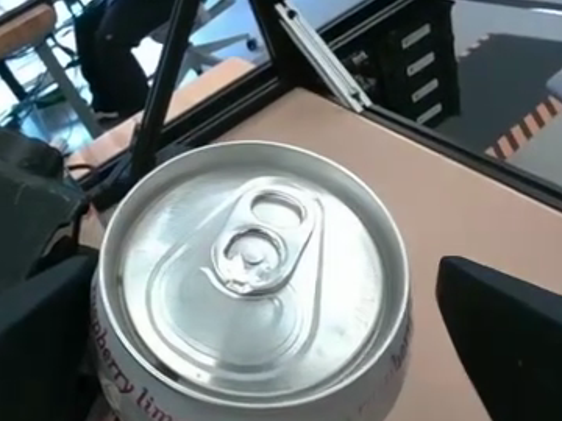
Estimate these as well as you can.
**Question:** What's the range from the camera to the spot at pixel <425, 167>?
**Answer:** 48cm

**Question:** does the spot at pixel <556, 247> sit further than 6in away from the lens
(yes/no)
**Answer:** yes

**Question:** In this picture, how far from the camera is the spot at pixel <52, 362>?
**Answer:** 8cm

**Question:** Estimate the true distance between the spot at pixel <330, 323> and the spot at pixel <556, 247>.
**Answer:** 34cm

